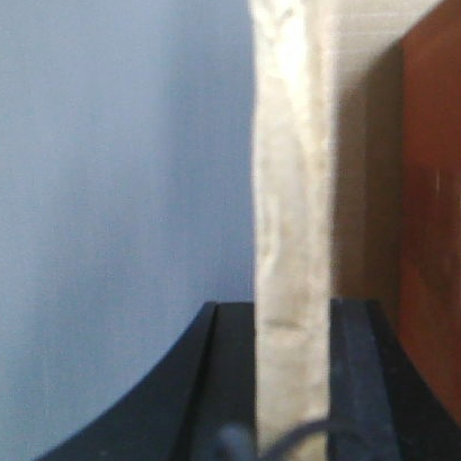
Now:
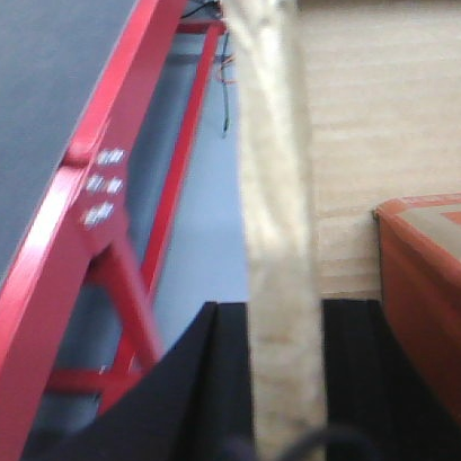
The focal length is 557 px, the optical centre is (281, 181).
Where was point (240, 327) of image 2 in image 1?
on the gripper
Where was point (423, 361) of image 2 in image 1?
[437, 120]
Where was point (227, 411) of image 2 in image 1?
on the gripper
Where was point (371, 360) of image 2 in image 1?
on the gripper
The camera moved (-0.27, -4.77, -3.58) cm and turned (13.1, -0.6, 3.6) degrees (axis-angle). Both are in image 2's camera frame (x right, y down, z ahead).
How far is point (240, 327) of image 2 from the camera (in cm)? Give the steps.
In image 1: it moves with the camera, so can't triangulate
Estimated depth ≈ 9.8 cm
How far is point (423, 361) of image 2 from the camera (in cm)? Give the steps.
In image 1: (437, 120)
Lens distortion: small
Corrected for the turn = (437, 120) rotated by (-13.1, 0.6, -3.6) degrees = (443, 238)
Parallax in y = 238 − 361 = -123 px
Pixels from centre = 238 − 181 = 57 px
Depth = (focal length × move down − pixels from centre × move ahead) ÷ parallax = (557 × (-4.77) − 57 × (-3.58)) ÷ (-123) = (-2656.89 − (-204.06)) ÷ (-123) = -2452.83 ÷ (-123) = 19.9 cm
